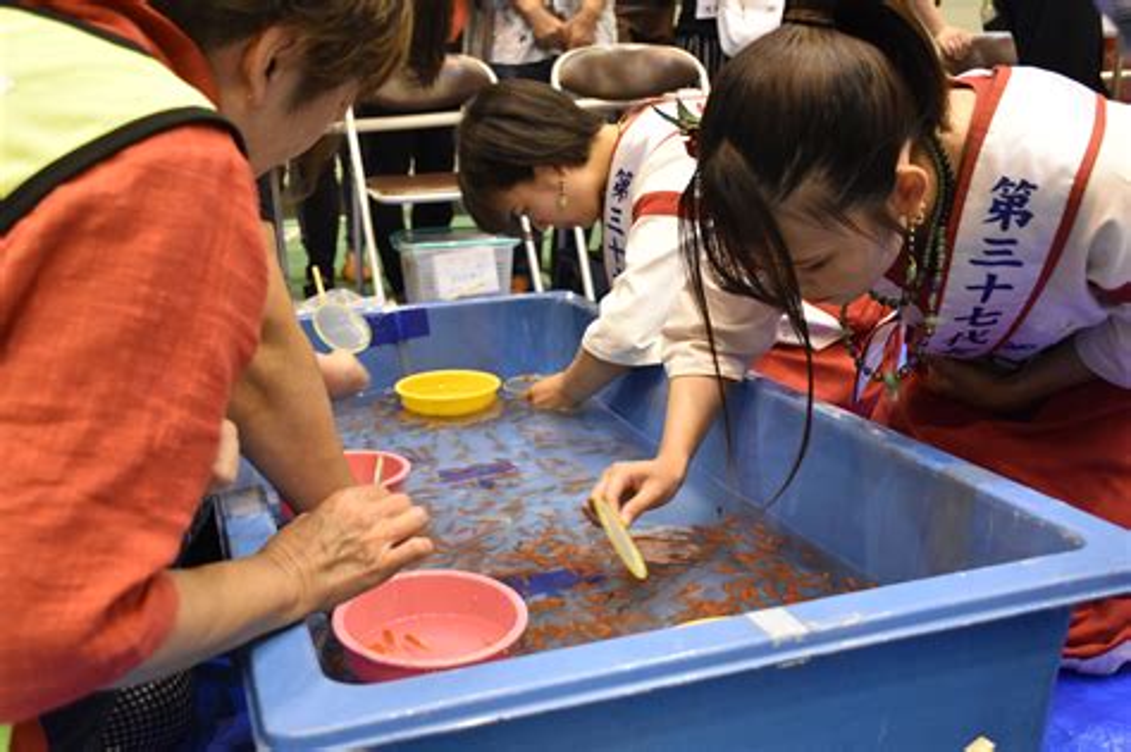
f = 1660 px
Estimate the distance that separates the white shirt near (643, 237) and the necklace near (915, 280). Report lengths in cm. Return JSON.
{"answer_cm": 50}
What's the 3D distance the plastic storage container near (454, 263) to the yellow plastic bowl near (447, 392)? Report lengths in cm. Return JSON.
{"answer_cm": 83}
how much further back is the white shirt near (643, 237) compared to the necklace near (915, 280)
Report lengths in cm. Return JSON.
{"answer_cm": 42}
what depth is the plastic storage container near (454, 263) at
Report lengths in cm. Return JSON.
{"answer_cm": 319}
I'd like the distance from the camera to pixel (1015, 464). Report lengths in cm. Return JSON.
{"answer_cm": 186}
